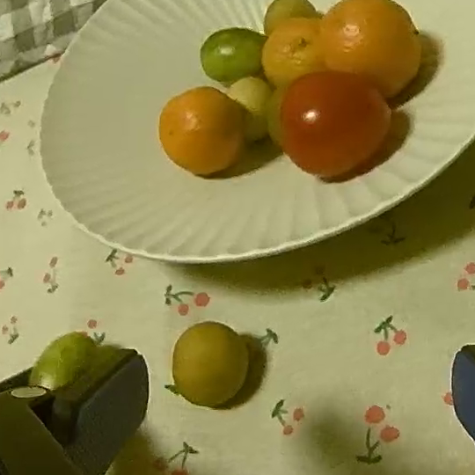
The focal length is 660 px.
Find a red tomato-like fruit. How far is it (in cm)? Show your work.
Pixel: (333, 115)
Edge pixels: (280, 124), (389, 124)
Apparent span = 389 - 280 = 109 px
Physical span: about 3.7 cm
Distance from the camera = focal length * physical span / apparent span = 660 * 3.7 / 109 = 22.4 cm
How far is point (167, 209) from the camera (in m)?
0.246
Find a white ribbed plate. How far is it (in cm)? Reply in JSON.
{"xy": [133, 55], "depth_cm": 31.3}
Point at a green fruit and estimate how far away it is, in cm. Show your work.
Pixel: (211, 354)
Edge pixels: (210, 322), (210, 406)
Apparent span = 406 - 322 = 84 px
Physical span: about 2.9 cm
Distance from the camera = focal length * physical span / apparent span = 660 * 2.9 / 84 = 22.8 cm
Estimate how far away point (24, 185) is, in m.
0.334
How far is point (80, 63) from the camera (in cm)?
30.6
